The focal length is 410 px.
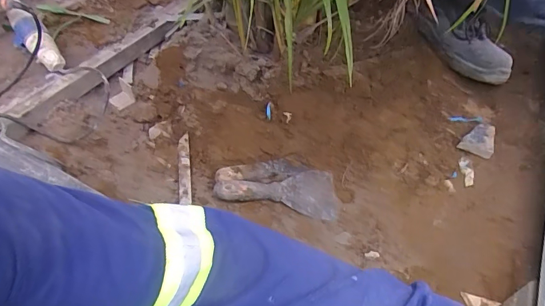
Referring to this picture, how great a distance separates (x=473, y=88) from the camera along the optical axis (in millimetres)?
880

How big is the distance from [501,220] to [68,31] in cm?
96.0

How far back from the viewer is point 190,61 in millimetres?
809

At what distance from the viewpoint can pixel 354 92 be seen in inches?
30.15

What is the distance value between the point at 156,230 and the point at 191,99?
49.1cm

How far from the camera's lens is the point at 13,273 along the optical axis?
0.803 feet

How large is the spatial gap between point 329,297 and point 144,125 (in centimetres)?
51.7

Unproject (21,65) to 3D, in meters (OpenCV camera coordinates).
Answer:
(-0.512, -0.178, 0.834)

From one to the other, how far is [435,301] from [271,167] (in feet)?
1.172

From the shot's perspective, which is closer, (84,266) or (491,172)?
(84,266)

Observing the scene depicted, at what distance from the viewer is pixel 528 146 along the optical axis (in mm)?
755

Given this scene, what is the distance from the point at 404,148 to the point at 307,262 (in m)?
0.425

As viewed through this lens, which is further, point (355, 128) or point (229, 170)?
point (355, 128)

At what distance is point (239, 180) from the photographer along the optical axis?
0.666m

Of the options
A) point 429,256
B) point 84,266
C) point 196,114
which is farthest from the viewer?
point 196,114

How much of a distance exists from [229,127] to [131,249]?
1.564 ft

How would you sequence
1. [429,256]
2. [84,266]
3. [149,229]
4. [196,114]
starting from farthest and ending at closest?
[196,114] > [429,256] > [149,229] > [84,266]

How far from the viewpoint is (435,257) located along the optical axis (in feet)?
2.077

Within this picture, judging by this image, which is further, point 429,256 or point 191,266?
point 429,256

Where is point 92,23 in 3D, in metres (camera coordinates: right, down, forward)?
(-0.429, -0.309, 0.970)

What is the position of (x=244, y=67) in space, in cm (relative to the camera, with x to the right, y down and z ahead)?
(-5.2, -15.9, 75.2)

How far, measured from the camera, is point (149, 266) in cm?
30.4

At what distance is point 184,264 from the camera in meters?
0.331
